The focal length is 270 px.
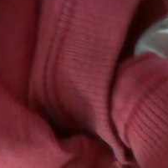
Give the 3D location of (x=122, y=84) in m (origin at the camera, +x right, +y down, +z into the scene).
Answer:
(0.012, 0.000, 0.086)

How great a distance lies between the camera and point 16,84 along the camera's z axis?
10.8cm

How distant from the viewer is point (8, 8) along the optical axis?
0.099m

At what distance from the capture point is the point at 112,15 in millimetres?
85

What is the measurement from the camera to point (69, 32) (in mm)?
91

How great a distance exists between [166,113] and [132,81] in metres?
0.015

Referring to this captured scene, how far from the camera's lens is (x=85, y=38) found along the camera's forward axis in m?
0.089

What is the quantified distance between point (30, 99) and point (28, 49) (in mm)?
19

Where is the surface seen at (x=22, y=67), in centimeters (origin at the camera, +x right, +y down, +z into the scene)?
(-2.2, -0.6, 10.6)

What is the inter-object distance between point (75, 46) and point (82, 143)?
0.037 m

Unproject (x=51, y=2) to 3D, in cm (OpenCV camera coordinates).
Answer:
(-1.0, -2.6, 9.0)

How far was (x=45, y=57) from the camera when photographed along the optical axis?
98 millimetres

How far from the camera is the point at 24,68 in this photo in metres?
0.106

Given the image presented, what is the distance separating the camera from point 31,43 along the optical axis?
4.08 inches

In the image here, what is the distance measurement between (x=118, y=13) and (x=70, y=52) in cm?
2.1

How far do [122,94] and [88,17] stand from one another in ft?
0.087

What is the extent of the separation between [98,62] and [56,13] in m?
0.020

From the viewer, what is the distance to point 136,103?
8.1 cm
